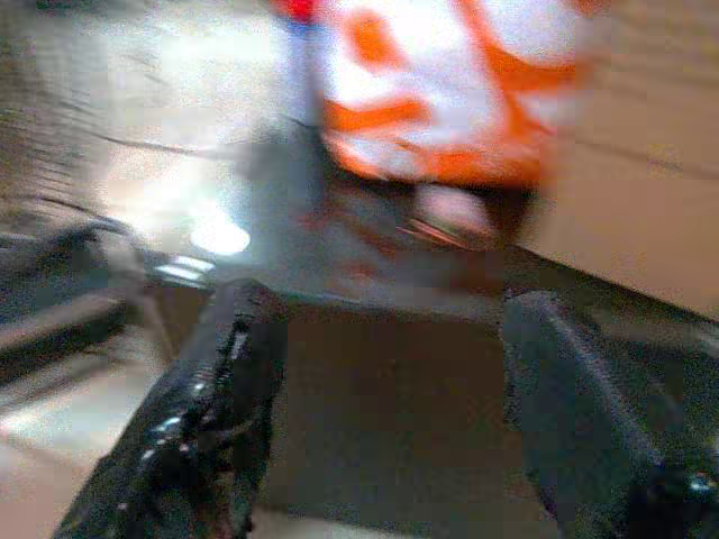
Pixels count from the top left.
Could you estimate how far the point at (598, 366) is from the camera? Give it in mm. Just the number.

69

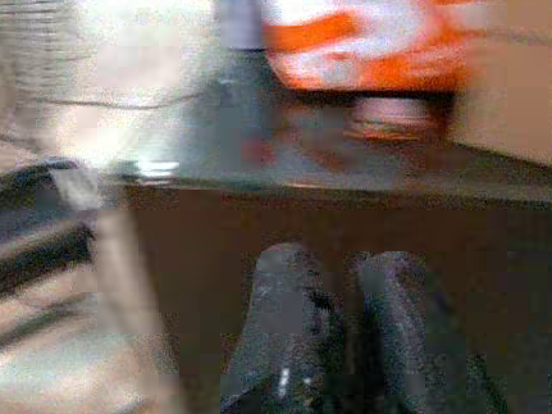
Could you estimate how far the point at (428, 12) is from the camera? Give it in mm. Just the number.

513

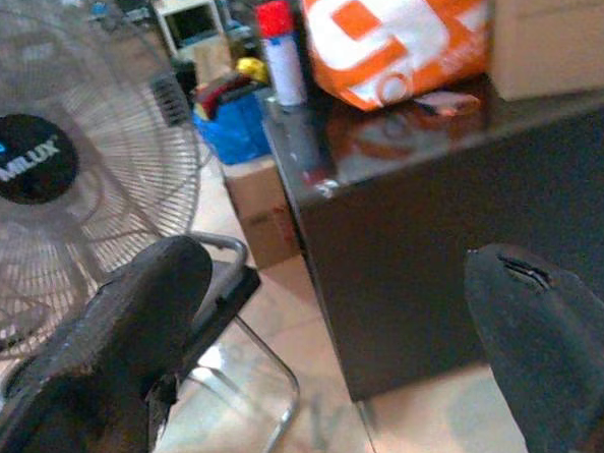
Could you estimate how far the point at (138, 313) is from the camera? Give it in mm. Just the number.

70

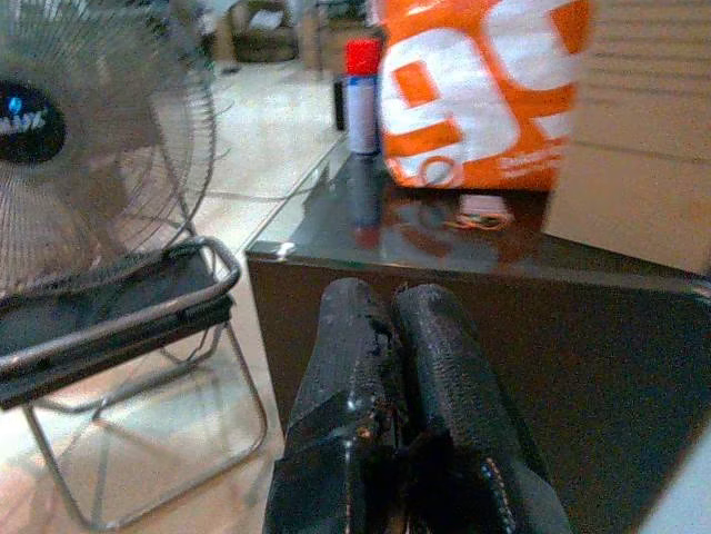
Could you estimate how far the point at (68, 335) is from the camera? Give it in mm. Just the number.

586

